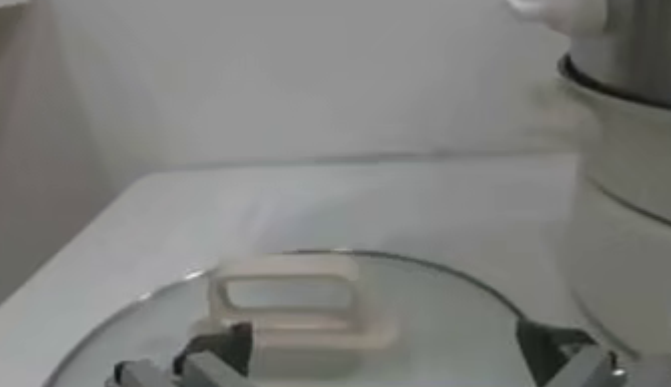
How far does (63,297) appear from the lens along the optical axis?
492 millimetres

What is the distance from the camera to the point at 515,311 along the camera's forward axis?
41.7 cm

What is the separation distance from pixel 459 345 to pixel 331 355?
0.251 ft

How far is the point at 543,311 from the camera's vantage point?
419 millimetres

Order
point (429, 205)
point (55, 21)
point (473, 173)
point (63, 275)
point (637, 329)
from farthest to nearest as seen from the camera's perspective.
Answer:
1. point (55, 21)
2. point (473, 173)
3. point (429, 205)
4. point (63, 275)
5. point (637, 329)

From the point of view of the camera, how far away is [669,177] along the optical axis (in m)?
0.309

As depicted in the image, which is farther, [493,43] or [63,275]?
[493,43]

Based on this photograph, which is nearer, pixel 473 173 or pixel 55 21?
pixel 473 173

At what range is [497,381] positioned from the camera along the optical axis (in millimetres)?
357

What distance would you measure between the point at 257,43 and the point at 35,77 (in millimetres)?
262

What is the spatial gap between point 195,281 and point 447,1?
379 millimetres

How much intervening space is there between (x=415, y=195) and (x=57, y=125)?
0.430 m

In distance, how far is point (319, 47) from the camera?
0.695 m

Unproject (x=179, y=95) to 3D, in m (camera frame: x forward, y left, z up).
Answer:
(0.733, 0.173, 0.109)

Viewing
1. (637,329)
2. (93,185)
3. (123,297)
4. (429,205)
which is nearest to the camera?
(637,329)

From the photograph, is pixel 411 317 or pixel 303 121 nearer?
pixel 411 317

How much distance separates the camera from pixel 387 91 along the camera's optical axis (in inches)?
27.67

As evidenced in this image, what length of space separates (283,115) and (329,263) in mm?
389

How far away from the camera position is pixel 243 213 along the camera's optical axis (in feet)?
2.022

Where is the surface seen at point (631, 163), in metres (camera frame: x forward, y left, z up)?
(0.328, -0.150, 0.015)

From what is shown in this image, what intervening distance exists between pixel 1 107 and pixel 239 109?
28.3cm

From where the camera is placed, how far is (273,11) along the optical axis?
687mm

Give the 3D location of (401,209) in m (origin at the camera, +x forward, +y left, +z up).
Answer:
(0.591, -0.059, -0.014)
